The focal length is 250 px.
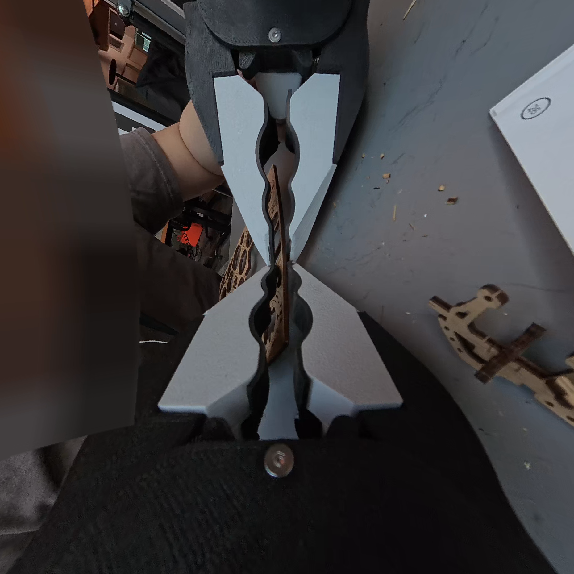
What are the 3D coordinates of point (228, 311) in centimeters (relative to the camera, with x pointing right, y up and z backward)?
(-2.3, -1.0, -9.6)

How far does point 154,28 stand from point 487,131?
0.79 meters

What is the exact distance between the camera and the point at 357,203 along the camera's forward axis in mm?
141

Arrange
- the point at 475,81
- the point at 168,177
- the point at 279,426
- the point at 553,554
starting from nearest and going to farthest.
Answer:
the point at 553,554, the point at 475,81, the point at 279,426, the point at 168,177

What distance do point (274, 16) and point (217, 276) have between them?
0.34 metres

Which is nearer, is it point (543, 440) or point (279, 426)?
point (543, 440)

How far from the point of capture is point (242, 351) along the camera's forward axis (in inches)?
3.13

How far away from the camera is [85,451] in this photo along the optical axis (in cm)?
5.4

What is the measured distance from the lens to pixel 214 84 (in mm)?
126

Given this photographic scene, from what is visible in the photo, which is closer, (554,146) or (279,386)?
(554,146)

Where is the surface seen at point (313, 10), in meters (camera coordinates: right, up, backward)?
(0.012, 0.127, -0.115)

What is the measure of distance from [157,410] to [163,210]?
0.37m

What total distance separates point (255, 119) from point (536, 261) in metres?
0.13

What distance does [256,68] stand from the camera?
0.13 metres

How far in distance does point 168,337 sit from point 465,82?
322mm

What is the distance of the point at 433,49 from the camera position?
0.388 ft

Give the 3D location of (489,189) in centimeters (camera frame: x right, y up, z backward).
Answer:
(7.0, 3.4, -8.7)

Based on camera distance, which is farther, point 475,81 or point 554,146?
point 475,81

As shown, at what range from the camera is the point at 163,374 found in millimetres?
72

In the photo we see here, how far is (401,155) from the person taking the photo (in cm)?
12.2

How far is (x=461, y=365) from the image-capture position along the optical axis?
8.3 cm

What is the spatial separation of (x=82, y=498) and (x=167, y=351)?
0.04 metres

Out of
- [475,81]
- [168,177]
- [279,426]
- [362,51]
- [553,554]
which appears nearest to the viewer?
[553,554]
